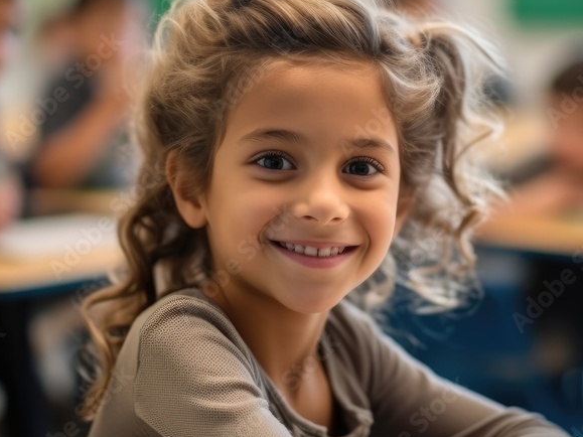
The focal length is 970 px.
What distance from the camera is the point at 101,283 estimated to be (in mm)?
2290

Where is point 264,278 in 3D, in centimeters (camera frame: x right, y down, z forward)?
(-3, 6, 100)

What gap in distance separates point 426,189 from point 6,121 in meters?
4.65

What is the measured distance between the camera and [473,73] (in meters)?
1.20

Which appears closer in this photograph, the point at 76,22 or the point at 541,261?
the point at 541,261

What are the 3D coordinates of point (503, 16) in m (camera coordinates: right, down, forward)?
(1.52, -1.45, 6.91)

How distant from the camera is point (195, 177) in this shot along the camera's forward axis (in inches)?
41.9

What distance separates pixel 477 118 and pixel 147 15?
4.18 metres

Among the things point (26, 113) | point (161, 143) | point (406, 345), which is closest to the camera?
point (161, 143)

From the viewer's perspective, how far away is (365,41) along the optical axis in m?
1.02

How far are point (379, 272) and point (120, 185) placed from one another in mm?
2305

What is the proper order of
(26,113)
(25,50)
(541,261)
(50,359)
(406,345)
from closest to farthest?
(406,345)
(541,261)
(50,359)
(26,113)
(25,50)

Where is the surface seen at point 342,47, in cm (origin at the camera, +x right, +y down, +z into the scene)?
(5, -18, 101)

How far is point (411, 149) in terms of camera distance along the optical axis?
1111 mm

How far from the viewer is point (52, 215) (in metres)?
2.88

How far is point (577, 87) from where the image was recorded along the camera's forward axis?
3.24 m

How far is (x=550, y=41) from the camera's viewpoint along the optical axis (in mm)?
6683

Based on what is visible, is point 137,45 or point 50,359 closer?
point 50,359

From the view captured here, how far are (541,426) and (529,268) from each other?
1.66m

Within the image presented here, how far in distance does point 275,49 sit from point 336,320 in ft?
1.19

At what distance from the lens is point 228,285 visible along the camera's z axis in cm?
106

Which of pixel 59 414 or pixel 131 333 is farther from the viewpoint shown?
pixel 59 414

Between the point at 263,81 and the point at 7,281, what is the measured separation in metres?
1.28
